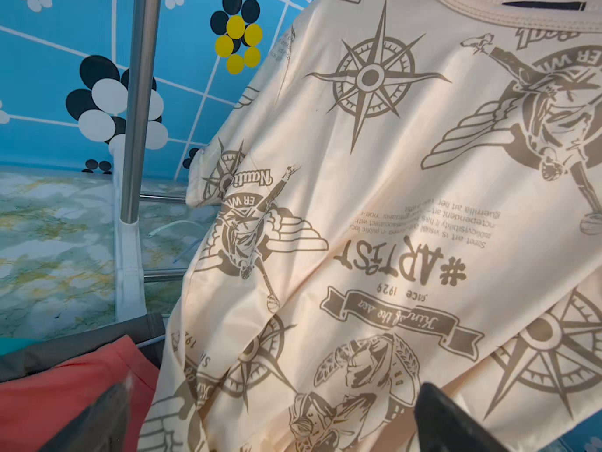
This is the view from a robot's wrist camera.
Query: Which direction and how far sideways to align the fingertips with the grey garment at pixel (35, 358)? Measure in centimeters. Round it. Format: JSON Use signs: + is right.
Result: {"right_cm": -18}
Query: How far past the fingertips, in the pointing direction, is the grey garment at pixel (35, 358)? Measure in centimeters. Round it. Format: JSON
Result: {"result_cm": 10}
